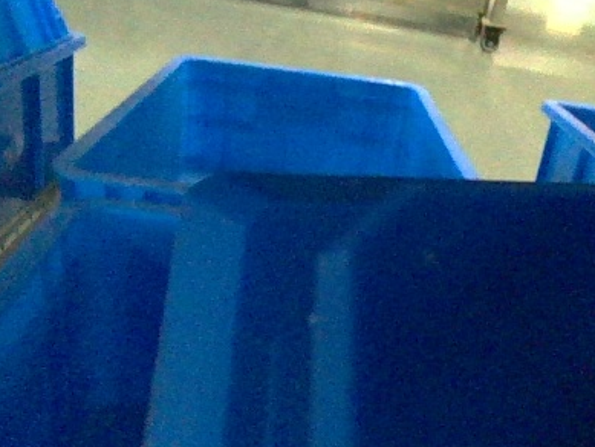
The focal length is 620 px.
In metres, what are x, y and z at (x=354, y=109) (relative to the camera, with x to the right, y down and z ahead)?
(0.074, -0.147, 0.796)

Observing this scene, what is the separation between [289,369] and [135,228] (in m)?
0.304

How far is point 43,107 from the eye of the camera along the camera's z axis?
71.2cm

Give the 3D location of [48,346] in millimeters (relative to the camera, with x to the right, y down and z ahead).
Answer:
(-137, 68, 351)

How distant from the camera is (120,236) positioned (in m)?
0.393

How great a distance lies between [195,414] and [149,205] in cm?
30.7

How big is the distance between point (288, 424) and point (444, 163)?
0.508 meters

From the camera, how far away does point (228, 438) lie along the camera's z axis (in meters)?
0.096

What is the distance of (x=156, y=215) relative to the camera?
39.0cm

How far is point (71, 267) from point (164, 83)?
36.5 centimetres

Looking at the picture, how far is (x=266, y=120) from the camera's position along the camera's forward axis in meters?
0.807

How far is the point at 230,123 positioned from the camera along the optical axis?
31.88 inches

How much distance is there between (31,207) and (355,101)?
15.82 inches

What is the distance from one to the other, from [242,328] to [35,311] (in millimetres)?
255

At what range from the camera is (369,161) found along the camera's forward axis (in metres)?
0.828

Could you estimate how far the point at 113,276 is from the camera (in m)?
0.404

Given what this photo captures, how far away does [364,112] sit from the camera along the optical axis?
0.797 meters

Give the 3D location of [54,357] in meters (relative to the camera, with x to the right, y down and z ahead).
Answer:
(-0.137, 0.076, 0.361)
